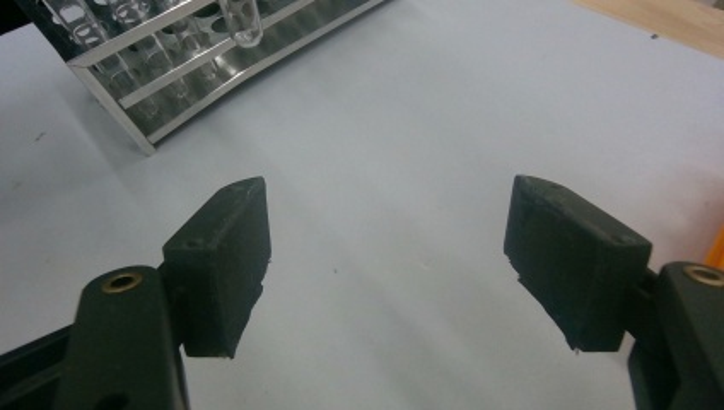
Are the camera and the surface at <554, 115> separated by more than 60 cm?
no

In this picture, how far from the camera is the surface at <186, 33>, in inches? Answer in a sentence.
The distance between the lens and the surface at <186, 33> is 8.9 in.

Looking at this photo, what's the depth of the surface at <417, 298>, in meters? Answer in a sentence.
The surface at <417, 298> sits 0.180 m from the camera.

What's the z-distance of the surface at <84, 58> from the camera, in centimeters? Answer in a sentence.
Seen from the camera, the surface at <84, 58> lies at a depth of 18.3 cm.

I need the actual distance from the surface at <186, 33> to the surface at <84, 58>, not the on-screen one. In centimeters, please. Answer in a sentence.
The distance of the surface at <186, 33> from the surface at <84, 58> is about 6.2 cm.

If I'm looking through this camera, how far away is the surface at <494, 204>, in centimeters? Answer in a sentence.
The surface at <494, 204> lies at roughly 20.4 cm from the camera.

